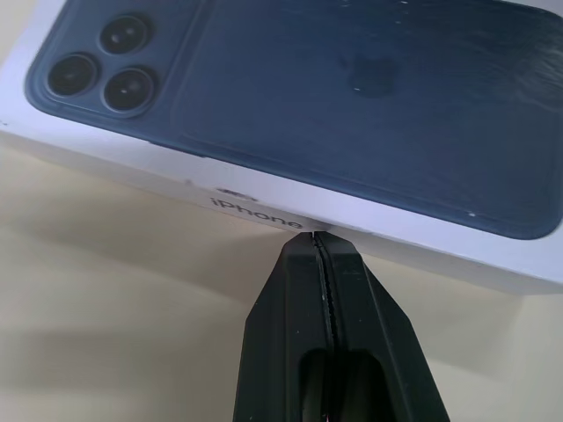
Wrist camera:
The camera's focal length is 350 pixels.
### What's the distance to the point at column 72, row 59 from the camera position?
0.100 m.

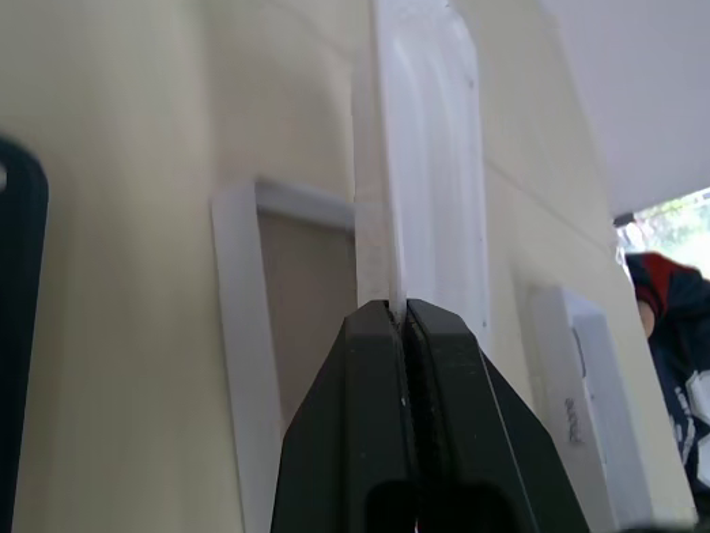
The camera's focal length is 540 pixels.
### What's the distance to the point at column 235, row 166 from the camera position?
0.193 m.

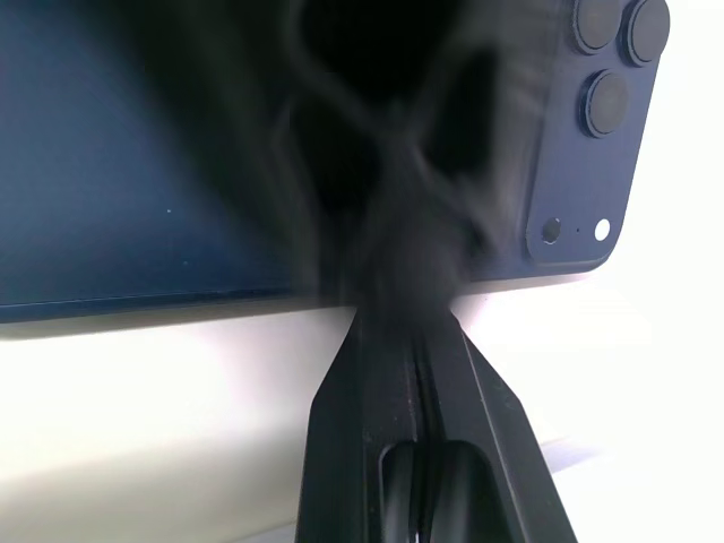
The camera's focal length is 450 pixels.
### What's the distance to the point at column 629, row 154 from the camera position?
0.139 m.

